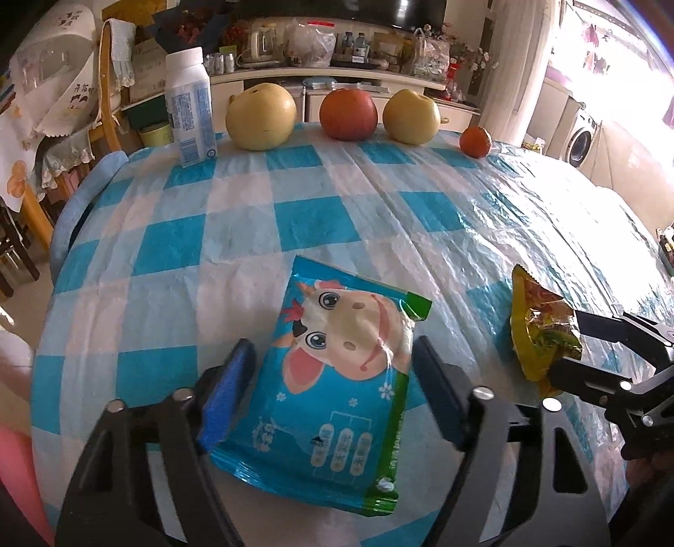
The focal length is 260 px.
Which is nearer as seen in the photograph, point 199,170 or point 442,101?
point 199,170

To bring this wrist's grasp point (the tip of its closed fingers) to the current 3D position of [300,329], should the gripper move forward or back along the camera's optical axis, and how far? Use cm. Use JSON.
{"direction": "back", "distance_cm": 2.2}

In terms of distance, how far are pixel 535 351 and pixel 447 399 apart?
0.086 metres

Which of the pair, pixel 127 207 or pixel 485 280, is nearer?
pixel 485 280

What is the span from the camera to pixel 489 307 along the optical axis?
15.1 centimetres

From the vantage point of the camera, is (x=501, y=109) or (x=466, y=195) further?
(x=501, y=109)

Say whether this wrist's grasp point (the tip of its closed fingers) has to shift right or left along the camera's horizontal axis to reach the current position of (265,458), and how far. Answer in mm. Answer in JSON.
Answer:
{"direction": "left", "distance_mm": 24}

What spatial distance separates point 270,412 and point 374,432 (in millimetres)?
39

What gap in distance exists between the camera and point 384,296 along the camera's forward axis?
12.0cm

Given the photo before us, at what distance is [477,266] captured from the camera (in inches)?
6.86

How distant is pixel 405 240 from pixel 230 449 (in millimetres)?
168

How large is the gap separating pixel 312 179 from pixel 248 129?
0.315ft

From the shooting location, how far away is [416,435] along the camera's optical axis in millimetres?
101

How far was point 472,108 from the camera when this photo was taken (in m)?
1.262

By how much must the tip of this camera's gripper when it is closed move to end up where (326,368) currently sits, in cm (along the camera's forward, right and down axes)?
(-3.5, -0.2, 0.2)

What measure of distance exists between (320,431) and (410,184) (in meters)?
0.230

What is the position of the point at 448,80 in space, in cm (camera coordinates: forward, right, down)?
(111.6, 69.9, -117.6)

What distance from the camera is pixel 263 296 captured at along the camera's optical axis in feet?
0.470

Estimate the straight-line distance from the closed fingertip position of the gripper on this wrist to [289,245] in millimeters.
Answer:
74

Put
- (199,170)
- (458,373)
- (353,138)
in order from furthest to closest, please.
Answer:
(353,138), (199,170), (458,373)

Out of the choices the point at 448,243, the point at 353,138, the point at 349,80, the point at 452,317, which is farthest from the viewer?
the point at 349,80

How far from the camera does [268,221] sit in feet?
0.602

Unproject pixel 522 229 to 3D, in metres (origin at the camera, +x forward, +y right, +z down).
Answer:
(0.218, 0.201, -0.049)

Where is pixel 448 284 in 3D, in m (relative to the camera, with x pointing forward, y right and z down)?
(0.160, 0.077, 0.006)

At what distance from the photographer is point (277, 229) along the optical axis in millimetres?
179

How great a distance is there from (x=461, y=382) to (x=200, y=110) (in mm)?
300

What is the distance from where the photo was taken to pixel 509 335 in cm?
13.8
